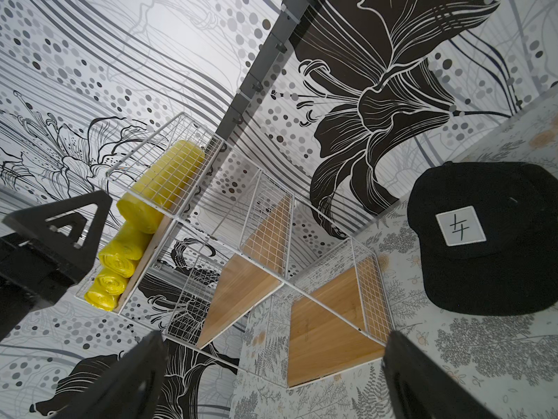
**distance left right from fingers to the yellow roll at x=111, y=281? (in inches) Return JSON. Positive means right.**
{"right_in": -10}

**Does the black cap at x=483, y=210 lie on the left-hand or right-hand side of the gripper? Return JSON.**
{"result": "right"}

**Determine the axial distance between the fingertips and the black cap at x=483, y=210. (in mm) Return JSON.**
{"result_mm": 224}

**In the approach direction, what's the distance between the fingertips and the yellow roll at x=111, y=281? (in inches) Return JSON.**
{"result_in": 9}

